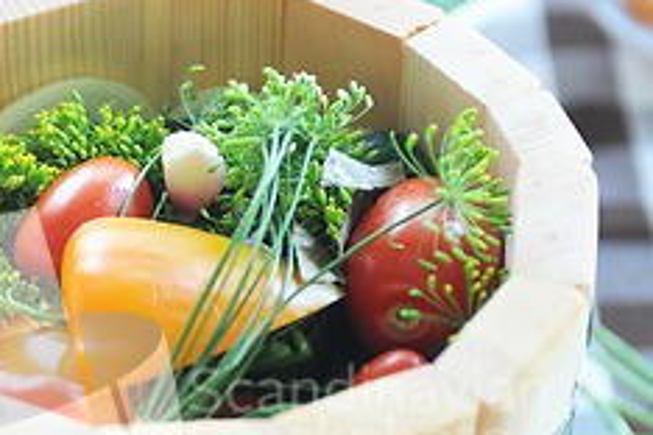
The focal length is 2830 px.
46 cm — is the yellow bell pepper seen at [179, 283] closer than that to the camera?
No
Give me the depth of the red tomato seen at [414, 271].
87.5 cm
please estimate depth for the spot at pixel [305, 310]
86.9 cm
